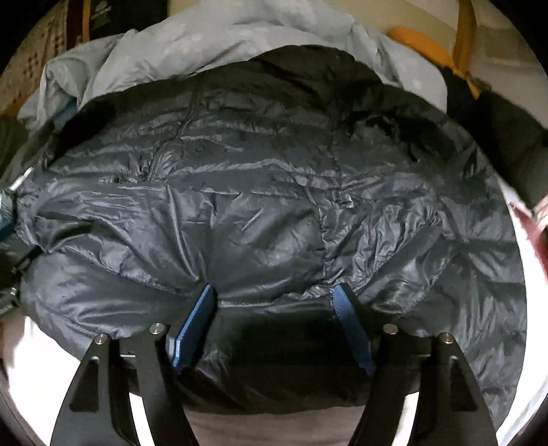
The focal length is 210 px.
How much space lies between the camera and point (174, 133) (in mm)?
223

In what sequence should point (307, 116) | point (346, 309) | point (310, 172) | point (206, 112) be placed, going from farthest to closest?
1. point (307, 116)
2. point (206, 112)
3. point (310, 172)
4. point (346, 309)

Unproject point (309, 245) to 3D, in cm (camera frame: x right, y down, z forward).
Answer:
(2.4, 1.0, 13.8)

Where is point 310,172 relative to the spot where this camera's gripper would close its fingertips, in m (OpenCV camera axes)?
(0.030, -0.087, 0.046)

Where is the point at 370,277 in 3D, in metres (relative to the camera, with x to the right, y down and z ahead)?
(0.066, 0.032, 0.130)

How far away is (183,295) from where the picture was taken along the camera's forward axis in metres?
0.124

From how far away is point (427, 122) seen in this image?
0.214 m

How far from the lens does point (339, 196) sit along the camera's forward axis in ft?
0.533

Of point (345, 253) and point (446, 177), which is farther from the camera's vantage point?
point (446, 177)

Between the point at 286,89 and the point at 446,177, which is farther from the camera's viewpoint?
the point at 286,89

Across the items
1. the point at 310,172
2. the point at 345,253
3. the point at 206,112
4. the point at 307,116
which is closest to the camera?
the point at 345,253

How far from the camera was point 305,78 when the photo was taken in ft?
0.833

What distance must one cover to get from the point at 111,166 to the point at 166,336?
0.217m

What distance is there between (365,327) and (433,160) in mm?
257

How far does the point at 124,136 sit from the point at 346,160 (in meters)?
0.306

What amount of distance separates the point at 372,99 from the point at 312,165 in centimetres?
21.2

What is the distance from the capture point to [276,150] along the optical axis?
0.190m

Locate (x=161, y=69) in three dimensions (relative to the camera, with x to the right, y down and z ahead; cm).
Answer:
(-27.6, -39.8, 34.8)

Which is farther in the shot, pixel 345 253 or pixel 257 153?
pixel 257 153

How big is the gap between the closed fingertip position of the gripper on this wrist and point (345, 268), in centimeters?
4.8

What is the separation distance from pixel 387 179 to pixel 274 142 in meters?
0.115

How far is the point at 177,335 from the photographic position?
0.066m

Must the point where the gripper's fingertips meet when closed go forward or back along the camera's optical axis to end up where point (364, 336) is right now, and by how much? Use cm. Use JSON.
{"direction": "back", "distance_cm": 6.2}

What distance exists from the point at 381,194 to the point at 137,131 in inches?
12.85

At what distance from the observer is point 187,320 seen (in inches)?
2.93

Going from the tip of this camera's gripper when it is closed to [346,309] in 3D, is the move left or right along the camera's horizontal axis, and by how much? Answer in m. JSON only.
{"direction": "right", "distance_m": 0.032}

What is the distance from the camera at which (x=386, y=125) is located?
244mm
